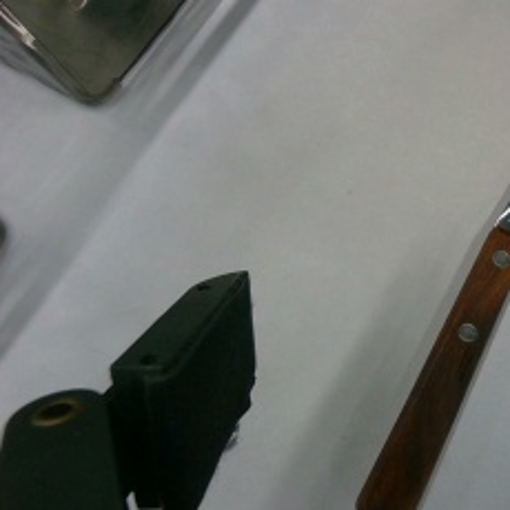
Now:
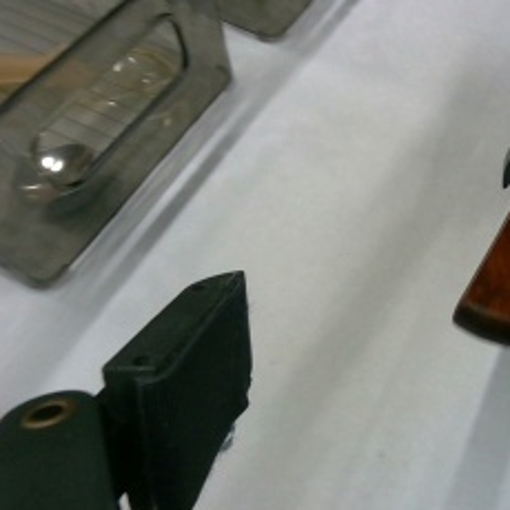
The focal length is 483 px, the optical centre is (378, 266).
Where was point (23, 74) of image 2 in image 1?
out of view
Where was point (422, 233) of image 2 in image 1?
out of view
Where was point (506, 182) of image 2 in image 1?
moved
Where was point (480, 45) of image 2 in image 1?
out of view
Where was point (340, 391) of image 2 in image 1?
[428, 228]
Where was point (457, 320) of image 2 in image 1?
moved
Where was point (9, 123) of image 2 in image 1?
out of view
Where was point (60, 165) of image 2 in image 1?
out of view
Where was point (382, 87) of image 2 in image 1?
out of view
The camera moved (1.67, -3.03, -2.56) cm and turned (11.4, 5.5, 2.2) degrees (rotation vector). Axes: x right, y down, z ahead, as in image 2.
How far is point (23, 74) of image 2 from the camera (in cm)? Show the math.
Same point in image 1: out of view, so can't triangulate
Depth by eye: about 23.9 cm
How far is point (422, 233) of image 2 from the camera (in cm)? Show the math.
Same point in image 1: out of view, so can't triangulate
Depth by eye: about 22.9 cm
